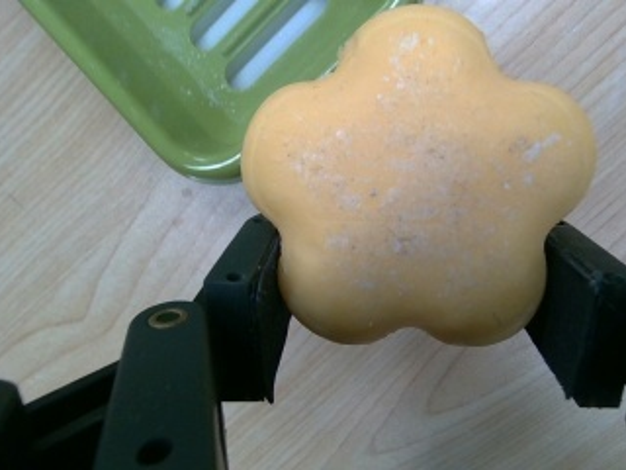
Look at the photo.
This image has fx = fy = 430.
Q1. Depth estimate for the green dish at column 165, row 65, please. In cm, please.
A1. 14.1 cm.

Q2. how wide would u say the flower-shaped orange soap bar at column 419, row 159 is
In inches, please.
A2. 2.3 in.

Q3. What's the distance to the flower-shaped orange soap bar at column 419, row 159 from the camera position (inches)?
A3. 2.7 in.

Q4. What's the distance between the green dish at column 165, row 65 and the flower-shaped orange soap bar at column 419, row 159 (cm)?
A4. 11.3 cm.

